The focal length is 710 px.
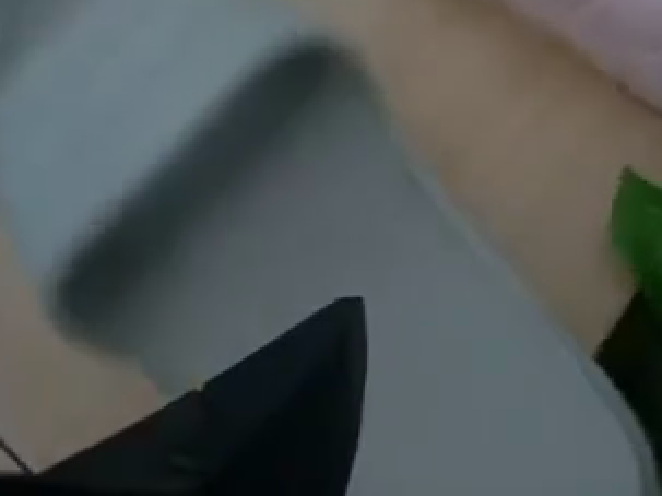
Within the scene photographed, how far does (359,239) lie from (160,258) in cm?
5.6

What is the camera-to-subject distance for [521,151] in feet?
0.680

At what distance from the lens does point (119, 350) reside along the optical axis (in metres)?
0.205

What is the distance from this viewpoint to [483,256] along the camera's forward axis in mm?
197

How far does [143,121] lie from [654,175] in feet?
0.463

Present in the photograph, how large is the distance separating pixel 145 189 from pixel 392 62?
0.290 ft

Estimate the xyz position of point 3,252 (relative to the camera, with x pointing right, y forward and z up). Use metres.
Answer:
(-0.106, 0.260, -0.001)

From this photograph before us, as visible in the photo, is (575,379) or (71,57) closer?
(575,379)

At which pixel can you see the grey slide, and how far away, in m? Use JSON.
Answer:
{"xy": [191, 189], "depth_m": 0.207}

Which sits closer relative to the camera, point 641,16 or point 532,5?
point 641,16

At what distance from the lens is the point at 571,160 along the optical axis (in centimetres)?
20.1

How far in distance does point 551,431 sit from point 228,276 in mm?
102

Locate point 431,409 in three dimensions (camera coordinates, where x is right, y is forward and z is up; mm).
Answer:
(28, 192, -44)

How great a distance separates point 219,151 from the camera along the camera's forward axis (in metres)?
0.205

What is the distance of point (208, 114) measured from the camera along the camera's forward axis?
7.57 inches

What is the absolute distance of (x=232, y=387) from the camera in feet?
0.260

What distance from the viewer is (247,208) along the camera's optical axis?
217 millimetres

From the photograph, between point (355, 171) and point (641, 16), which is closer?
point (641, 16)
